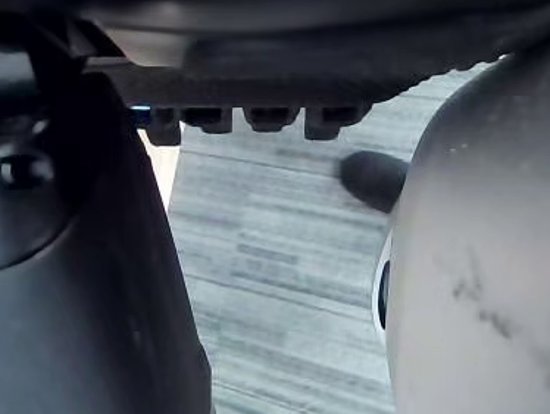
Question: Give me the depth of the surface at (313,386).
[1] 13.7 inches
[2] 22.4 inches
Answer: [2] 22.4 inches

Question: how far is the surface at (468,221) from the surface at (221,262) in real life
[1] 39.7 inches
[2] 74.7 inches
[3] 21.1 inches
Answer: [3] 21.1 inches

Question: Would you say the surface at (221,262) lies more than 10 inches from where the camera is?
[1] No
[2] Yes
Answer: [2] Yes

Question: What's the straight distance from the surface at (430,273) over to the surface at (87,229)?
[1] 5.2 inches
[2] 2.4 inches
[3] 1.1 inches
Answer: [2] 2.4 inches

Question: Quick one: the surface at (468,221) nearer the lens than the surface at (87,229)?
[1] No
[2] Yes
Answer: [1] No

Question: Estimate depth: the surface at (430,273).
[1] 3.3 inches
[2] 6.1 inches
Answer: [1] 3.3 inches

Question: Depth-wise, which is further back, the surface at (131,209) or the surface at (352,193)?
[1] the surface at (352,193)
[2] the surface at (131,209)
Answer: [1] the surface at (352,193)

